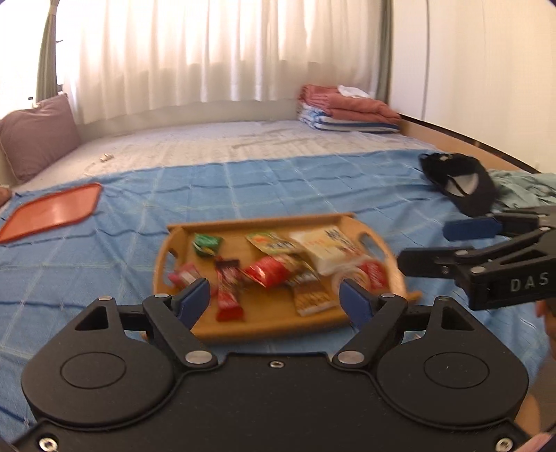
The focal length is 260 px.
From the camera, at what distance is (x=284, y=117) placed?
168.0cm

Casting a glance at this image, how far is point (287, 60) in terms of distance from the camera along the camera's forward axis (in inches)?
58.34

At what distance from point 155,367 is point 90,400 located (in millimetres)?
20

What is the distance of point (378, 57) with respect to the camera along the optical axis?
1.550m

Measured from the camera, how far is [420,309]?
0.086 m

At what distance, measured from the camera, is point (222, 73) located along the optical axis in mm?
1409

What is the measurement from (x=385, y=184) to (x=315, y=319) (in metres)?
0.535

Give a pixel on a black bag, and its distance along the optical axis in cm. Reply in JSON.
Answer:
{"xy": [459, 180], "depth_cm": 73.3}

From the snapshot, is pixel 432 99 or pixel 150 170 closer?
pixel 150 170

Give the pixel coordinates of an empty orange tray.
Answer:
(52, 212)

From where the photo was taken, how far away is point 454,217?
0.563 metres

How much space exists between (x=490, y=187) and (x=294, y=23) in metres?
1.515

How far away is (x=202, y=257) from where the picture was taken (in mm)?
417

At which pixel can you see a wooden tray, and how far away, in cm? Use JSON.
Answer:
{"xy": [264, 323], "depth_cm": 29.1}

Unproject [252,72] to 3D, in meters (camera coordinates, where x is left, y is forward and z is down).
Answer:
(0.155, 1.443, -0.923)

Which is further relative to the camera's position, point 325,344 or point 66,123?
point 66,123

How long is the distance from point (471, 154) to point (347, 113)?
0.715 meters

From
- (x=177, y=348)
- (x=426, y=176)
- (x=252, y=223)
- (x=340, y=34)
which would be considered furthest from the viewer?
(x=340, y=34)

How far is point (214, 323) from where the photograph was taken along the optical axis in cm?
30.5

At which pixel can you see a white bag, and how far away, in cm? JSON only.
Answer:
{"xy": [330, 248], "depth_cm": 41.0}

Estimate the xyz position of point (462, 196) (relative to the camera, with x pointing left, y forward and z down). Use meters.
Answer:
(-0.554, 0.633, -0.069)
